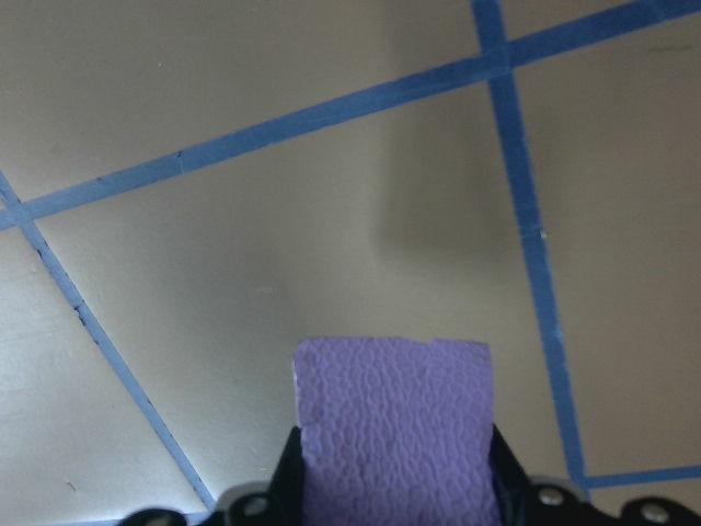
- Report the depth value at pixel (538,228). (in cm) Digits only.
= 21.8
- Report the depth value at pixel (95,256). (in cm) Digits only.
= 25.6
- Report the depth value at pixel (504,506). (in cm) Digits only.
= 12.2
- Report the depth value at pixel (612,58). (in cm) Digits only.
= 18.3
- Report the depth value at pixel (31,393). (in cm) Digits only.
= 31.2
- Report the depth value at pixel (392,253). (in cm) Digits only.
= 23.4
